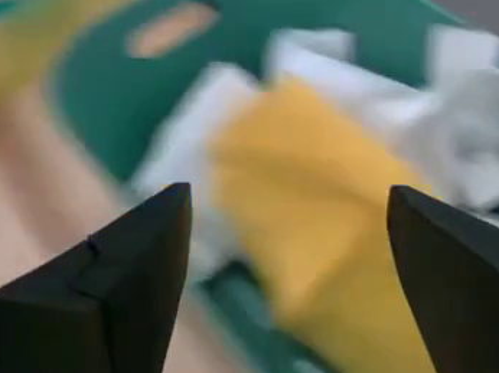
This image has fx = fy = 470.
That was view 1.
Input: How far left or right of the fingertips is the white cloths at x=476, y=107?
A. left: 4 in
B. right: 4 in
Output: B
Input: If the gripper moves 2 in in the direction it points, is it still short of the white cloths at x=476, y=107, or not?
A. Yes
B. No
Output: A
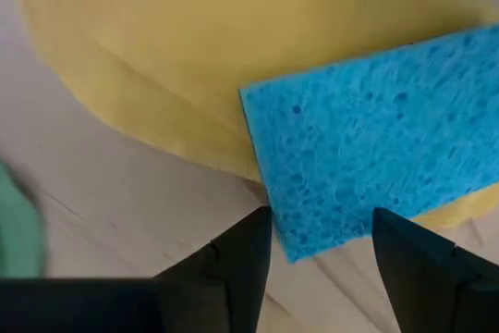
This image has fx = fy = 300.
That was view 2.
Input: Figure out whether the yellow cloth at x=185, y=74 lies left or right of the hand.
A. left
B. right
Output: A
